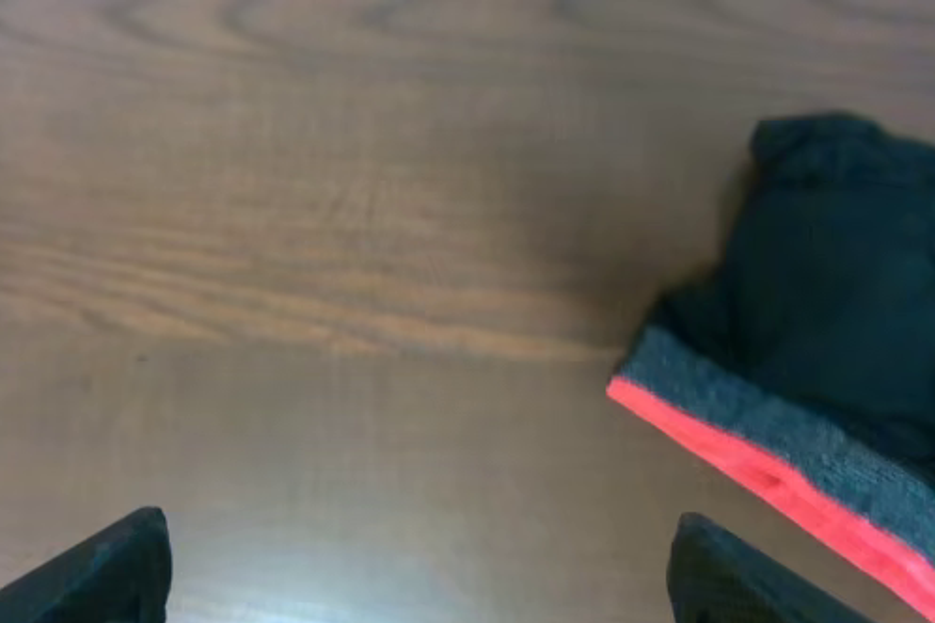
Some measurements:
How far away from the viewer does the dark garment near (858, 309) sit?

31.3 centimeters

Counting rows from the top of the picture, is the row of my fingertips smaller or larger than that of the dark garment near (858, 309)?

larger

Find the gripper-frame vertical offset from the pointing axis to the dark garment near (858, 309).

4.6 centimeters down

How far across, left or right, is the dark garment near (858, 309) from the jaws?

22.6 centimeters right

